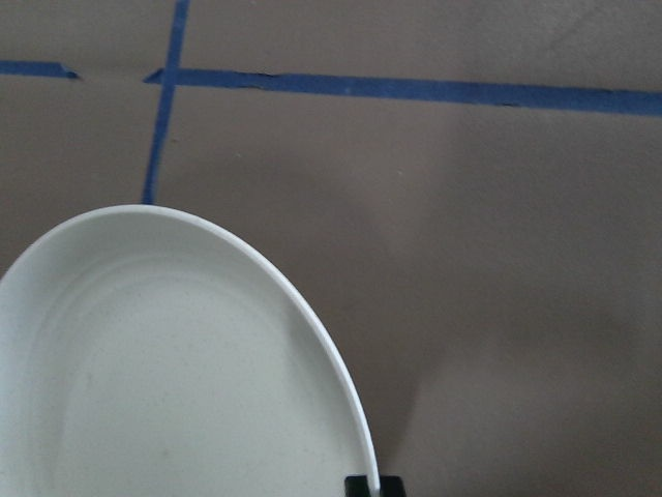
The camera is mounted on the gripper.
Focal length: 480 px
Between the point at (317, 247) and the cream plate at (186, 393), which is nearer the lens?
Answer: The cream plate at (186, 393).
How far is the point at (369, 452) away from the cream plate at (186, 393)?
Answer: 8.6 centimetres.
how far is the point at (387, 133) from the point at (508, 96) in real life
Answer: 5.7 centimetres.
Where along the depth axis is the point at (508, 96), counting from the camera?
Answer: 21.5 centimetres.
Guess how far the point at (369, 452) is from the lens.
Answer: 16.9 centimetres.
